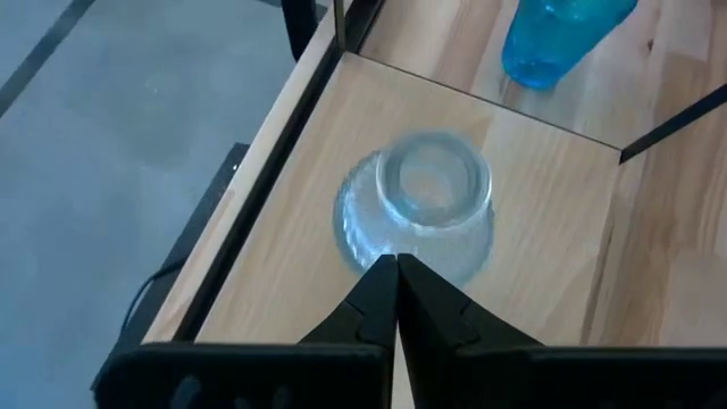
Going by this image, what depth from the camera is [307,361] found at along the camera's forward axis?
3.4 centimetres

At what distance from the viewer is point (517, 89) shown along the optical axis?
0.295 m

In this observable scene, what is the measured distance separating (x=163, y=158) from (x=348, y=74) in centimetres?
112.7

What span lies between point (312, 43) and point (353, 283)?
0.637 ft

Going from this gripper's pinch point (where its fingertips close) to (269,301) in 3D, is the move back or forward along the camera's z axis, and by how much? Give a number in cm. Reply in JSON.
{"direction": "forward", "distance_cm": 9.1}

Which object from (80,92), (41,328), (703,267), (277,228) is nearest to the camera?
(277,228)

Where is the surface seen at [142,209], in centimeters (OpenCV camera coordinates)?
(-68.7, 0.6, 112.3)

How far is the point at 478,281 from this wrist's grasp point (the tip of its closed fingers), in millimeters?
113

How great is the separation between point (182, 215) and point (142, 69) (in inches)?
22.05

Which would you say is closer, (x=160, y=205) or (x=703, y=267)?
(x=703, y=267)

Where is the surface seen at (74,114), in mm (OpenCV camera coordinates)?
(-970, -311, 1210)

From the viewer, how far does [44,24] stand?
1.309 meters

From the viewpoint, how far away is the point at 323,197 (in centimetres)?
21.8

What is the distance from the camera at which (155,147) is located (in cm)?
118.0

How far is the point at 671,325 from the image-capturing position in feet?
0.801

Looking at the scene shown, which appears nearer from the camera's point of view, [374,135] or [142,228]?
[374,135]

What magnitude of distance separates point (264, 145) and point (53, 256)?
1.198 metres

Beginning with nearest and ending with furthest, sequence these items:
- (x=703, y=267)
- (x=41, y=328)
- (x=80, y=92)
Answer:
(x=703, y=267) → (x=41, y=328) → (x=80, y=92)

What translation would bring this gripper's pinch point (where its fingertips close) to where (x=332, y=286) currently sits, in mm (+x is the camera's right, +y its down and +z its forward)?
(-29, 25, 95)

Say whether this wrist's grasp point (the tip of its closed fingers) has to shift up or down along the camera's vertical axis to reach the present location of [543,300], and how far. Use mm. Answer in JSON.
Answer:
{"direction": "down", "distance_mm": 33}

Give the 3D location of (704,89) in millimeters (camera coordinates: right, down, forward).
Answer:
(274, -96, 295)

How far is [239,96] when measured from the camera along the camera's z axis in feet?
4.041

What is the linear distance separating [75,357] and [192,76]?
923 mm

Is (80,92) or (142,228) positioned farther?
(80,92)

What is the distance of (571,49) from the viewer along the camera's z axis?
262mm

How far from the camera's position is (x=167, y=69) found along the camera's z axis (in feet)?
4.134

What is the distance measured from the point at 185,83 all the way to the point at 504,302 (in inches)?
52.64
